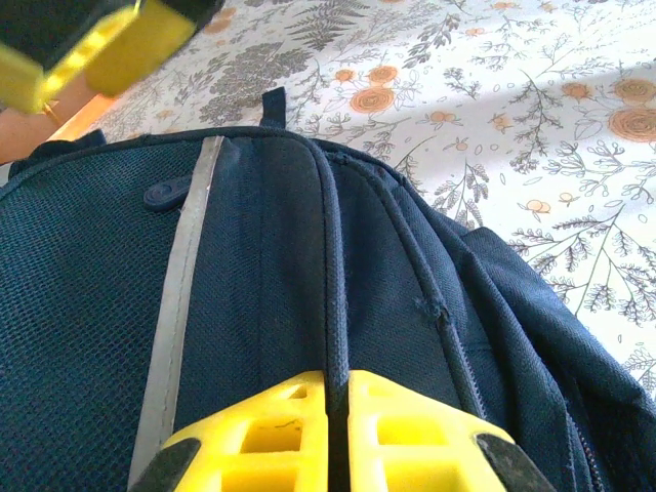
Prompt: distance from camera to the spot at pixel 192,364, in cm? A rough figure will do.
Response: about 11 cm

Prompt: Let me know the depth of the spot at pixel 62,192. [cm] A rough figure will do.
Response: about 17 cm

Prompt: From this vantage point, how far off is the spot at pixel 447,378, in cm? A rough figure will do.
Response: about 11 cm

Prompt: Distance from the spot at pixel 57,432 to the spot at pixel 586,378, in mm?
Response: about 156 mm

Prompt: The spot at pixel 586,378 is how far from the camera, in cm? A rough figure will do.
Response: about 12 cm

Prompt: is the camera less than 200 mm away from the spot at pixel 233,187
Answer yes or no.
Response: yes

